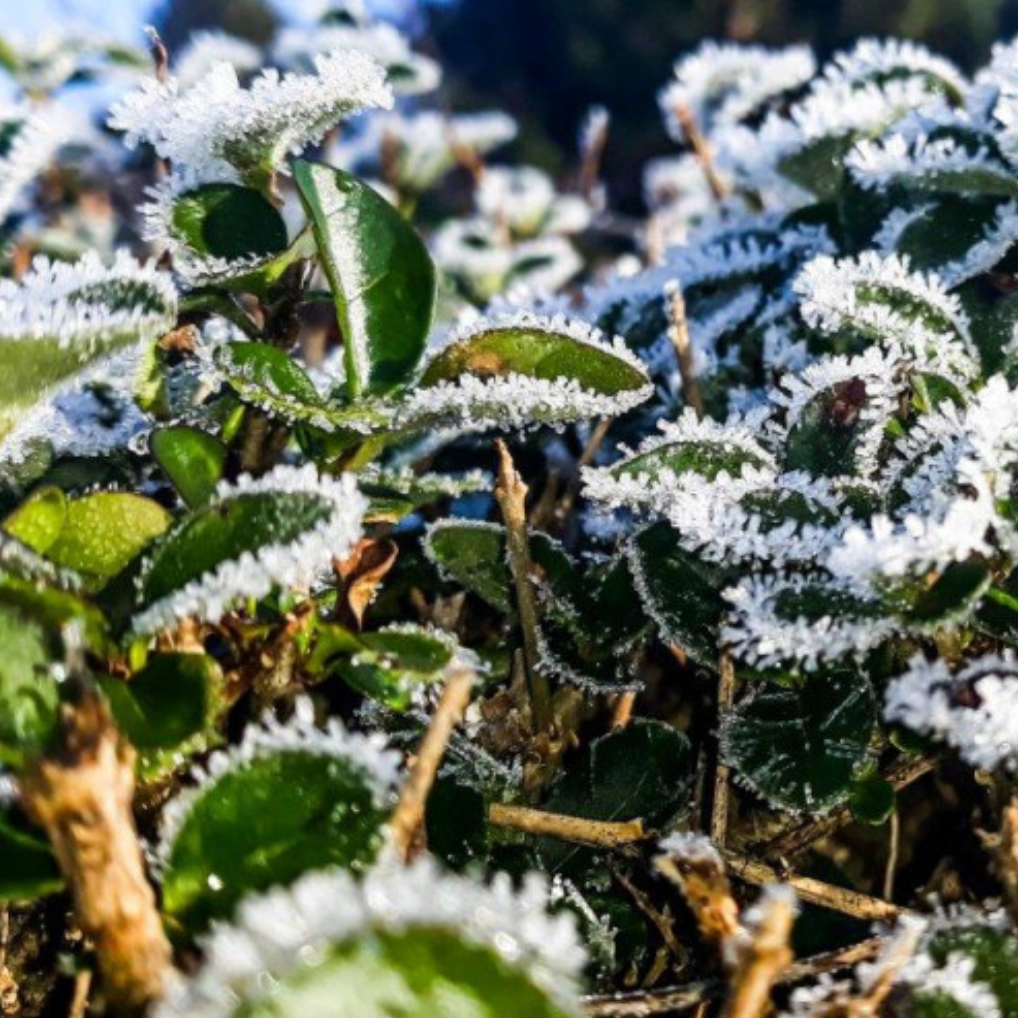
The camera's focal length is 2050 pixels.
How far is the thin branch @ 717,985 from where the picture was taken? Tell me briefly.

17.3 cm, roughly.

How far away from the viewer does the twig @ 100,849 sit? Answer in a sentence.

The camera is 15.4 cm from the twig @ 100,849.

